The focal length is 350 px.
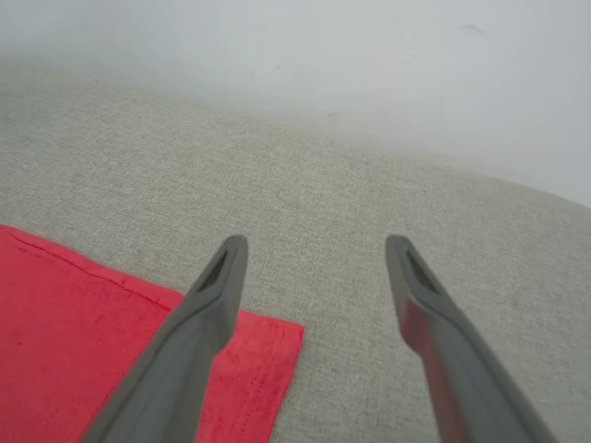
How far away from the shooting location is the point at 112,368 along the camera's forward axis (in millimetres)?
179

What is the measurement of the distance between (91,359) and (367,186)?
0.740 ft

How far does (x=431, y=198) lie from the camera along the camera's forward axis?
0.29m

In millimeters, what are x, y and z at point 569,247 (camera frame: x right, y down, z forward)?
(229, 22, 276)

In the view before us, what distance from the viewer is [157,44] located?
52.3 centimetres

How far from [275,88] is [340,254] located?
14.25 inches

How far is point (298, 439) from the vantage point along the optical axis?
0.17m

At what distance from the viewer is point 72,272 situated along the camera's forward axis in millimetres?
213

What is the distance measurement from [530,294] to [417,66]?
324 mm

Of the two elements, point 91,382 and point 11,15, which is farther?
point 11,15

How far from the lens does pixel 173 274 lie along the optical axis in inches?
8.60

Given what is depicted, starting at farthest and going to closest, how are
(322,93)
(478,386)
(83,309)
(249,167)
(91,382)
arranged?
1. (322,93)
2. (249,167)
3. (83,309)
4. (91,382)
5. (478,386)

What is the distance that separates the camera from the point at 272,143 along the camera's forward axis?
324 millimetres

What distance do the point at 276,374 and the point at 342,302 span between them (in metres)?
0.06

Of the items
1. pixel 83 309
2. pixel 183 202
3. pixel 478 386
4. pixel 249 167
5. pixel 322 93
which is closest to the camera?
pixel 478 386

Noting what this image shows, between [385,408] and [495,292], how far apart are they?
11.8cm

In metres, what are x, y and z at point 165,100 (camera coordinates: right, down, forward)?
(-0.135, -0.126, 0.368)

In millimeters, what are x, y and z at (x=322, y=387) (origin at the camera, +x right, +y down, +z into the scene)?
(14, 89, 184)

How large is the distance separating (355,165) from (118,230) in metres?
0.20

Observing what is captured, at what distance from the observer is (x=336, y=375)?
0.19 m

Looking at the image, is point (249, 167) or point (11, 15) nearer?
point (249, 167)

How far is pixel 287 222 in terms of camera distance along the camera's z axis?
0.835ft

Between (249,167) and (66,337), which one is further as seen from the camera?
(249,167)
